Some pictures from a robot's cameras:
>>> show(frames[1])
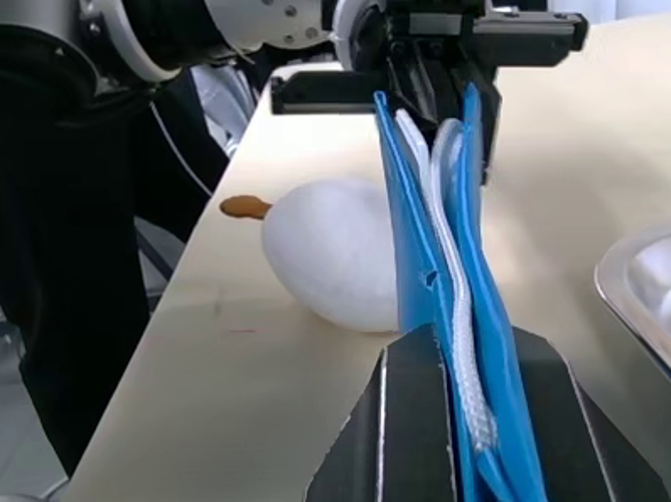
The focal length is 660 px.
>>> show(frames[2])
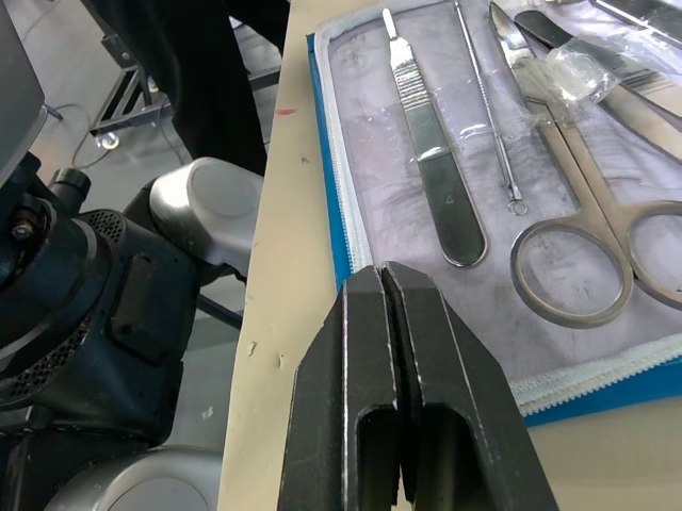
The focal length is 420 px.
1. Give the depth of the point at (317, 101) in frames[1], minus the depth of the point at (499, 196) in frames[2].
14.3 cm
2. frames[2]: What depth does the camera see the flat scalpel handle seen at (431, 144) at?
Approximately 12.9 cm
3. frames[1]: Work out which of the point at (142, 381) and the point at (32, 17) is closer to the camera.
The point at (142, 381)
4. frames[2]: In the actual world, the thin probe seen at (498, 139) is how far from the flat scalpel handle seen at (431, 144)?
Approximately 2.0 cm
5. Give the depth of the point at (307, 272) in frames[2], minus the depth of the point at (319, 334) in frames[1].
-16.5 cm
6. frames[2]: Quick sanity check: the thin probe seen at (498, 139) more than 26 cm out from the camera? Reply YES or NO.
NO
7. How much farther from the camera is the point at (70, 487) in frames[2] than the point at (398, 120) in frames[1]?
6.5 cm
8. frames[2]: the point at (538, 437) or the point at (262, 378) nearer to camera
The point at (538, 437)
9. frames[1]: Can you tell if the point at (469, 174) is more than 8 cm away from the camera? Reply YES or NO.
YES
